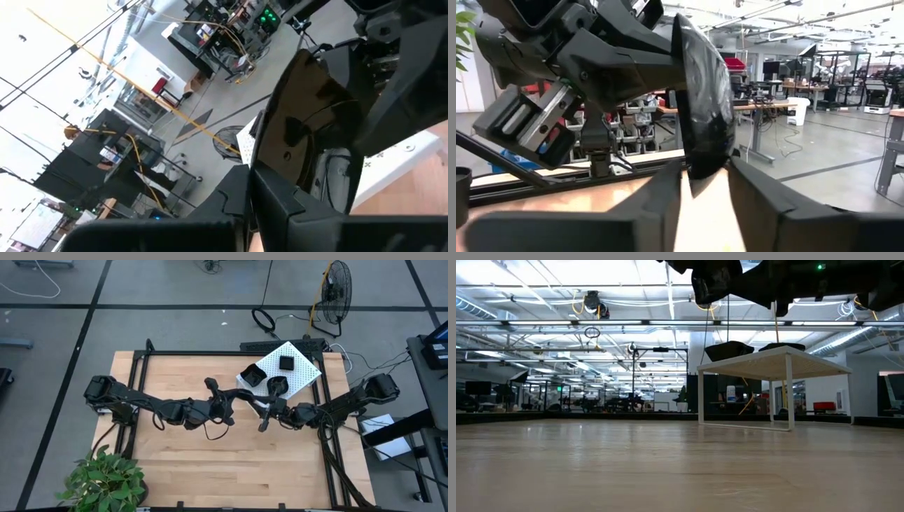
<question>Depth reading at the glossy black mini plate at [702, 112] (meters)?</question>
<answer>About 0.10 m</answer>
<question>How far away does the surface at [665, 184] sit from the point where this was shot (meters)?</question>
<answer>About 0.07 m</answer>
<question>Now determine: the surface at [638, 140] or the surface at [759, 117], which is farther from the camera?</question>
<answer>The surface at [759, 117]</answer>
<question>the depth at the surface at [808, 195] (meters)?</question>
<answer>About 2.19 m</answer>
<question>Which is closest to the camera between the surface at [717, 191] and the surface at [846, 71]?</question>
<answer>The surface at [717, 191]</answer>
<question>Find out if the surface at [522, 127] is farther than 0.33 m from the camera
Answer yes or no.</question>
<answer>No</answer>
<question>what's the real distance the surface at [638, 140] to the glossy black mini plate at [702, 112]
I need it in meters.</question>
<answer>About 2.29 m</answer>
<question>Please compute the straight-line distance between the surface at [522, 127] and the surface at [808, 195]. I need it in meters.</question>
<answer>About 2.53 m</answer>
